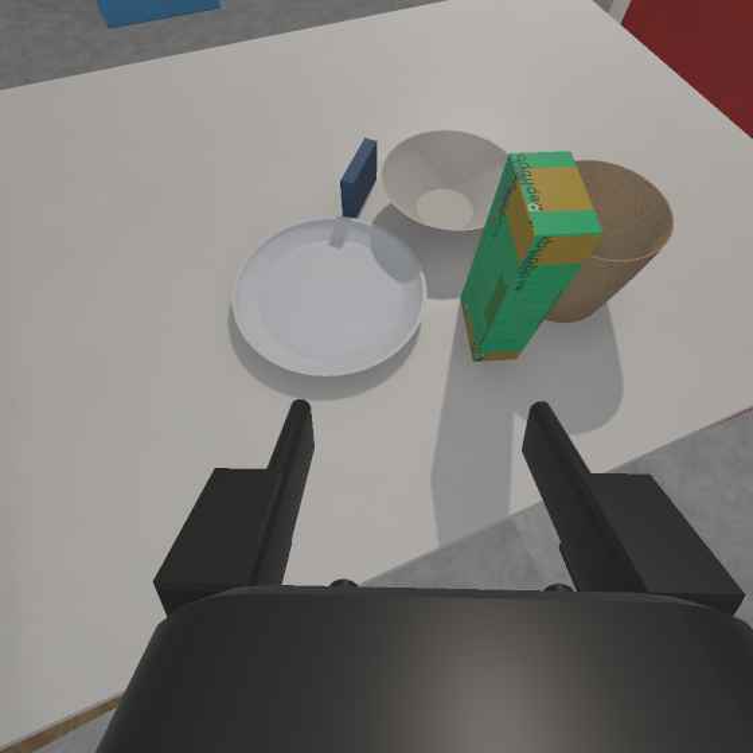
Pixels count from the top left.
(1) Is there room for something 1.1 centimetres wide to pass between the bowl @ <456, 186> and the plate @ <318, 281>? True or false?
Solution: True.
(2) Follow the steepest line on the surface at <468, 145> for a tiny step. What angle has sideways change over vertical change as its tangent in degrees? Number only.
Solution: 37
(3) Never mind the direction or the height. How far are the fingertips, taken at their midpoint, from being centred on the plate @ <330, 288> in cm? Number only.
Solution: 19.4
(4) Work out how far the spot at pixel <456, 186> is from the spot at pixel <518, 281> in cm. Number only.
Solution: 23.1
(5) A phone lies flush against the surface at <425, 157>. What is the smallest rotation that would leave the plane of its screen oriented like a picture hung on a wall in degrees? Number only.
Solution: 44
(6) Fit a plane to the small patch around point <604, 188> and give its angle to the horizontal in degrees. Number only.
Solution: 88
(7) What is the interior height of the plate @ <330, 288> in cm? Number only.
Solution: 1.1
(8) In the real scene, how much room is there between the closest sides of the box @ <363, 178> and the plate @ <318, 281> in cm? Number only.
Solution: 1.0
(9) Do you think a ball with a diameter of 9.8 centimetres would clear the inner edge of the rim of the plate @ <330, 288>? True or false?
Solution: True.
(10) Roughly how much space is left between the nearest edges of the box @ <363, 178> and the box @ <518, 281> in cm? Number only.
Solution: 13.8
